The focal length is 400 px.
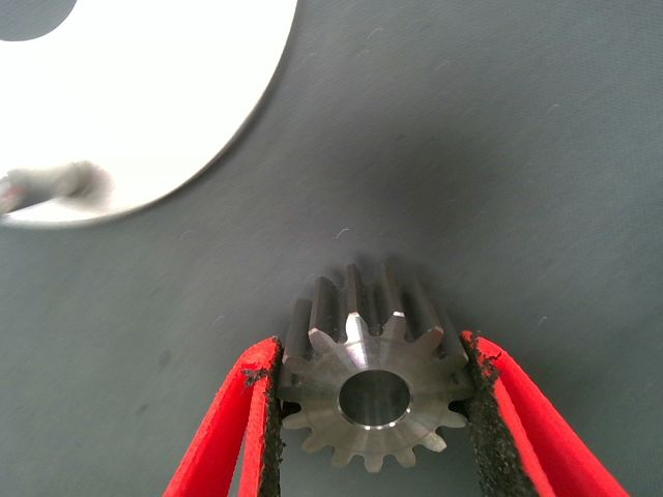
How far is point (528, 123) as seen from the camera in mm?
101

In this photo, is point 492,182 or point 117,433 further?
point 117,433

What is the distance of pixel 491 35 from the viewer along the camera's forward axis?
0.10 metres

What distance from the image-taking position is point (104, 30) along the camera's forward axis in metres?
0.09

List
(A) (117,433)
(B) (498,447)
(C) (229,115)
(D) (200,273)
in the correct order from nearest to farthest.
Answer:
(B) (498,447) < (C) (229,115) < (D) (200,273) < (A) (117,433)

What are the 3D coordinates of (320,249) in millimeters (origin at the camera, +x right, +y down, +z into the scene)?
(-4, -2, 113)

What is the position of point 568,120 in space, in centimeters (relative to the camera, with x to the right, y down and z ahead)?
(6.0, -3.4, 10.0)

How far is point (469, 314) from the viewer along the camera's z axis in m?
0.12

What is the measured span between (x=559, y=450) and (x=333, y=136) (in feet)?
0.27

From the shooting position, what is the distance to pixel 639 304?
0.12 metres

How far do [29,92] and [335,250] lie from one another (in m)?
0.08

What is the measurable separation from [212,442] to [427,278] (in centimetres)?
7.2

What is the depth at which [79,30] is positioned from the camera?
9.0 cm

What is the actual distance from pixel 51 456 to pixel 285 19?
0.536ft

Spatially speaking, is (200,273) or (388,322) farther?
(200,273)

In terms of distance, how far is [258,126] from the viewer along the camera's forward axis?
103mm

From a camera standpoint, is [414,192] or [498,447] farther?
[414,192]

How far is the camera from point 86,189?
10.1 centimetres

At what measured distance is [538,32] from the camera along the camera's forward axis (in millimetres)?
94

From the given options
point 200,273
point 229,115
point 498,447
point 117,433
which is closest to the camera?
point 498,447

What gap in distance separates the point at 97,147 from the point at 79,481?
125 millimetres

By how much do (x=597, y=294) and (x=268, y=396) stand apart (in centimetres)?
9.8

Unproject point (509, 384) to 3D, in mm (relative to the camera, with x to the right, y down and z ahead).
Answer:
(34, 25, 76)
